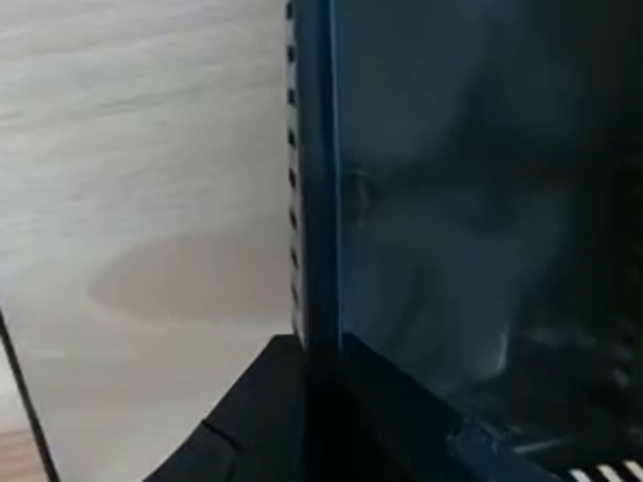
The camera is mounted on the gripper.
What's the camera depth reading for point column 485, row 454? Reply in plain English. I'd say 0.069 m.
What's the z-distance of point column 526, row 231 from the camera? Reply in plain English. The depth is 0.178 m.
Please estimate how far point column 266, row 166 lies from point column 248, row 257. Reply in plain English. It comes to 0.023 m.
Guess how far point column 266, row 166 is from the lens. Reply in plain English. It's about 0.170 m away.
Tell me the distance from the viewpoint to point column 426, row 37. Reply in plain English. About 0.163 m from the camera.
What's the distance from my viewpoint to point column 248, row 257? Reply in plain English. Point column 248, row 257 sits about 0.175 m away.
